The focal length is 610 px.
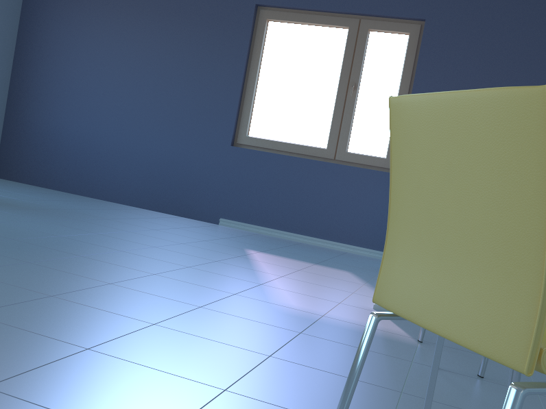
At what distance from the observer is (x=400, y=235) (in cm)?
104

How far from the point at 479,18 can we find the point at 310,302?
10.4ft

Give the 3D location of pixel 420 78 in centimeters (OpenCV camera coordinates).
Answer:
(119, -102, 491)

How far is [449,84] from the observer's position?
15.9 ft

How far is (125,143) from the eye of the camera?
572 cm

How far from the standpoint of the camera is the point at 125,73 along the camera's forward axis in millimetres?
5728

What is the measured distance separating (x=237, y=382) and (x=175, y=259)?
5.61ft

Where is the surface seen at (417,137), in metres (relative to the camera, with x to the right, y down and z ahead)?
(0.23, -0.11, 0.97)

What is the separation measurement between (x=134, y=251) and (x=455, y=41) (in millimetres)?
3120

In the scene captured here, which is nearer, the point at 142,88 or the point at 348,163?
the point at 348,163

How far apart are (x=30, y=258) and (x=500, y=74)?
3.75 metres

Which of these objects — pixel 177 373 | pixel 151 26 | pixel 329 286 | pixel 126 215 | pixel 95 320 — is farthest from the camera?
pixel 151 26

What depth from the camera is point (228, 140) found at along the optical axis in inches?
213

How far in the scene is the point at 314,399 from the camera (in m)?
1.50

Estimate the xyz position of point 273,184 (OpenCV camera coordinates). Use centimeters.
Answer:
(0, -17, 528)

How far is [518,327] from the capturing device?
0.80m

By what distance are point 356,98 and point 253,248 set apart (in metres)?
1.71

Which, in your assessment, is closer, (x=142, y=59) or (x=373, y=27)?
(x=373, y=27)

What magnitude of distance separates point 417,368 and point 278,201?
11.1ft

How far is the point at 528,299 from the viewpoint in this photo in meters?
0.80

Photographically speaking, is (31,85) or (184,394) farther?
(31,85)

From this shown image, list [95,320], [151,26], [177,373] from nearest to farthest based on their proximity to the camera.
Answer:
1. [177,373]
2. [95,320]
3. [151,26]

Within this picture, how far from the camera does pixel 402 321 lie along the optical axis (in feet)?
8.65
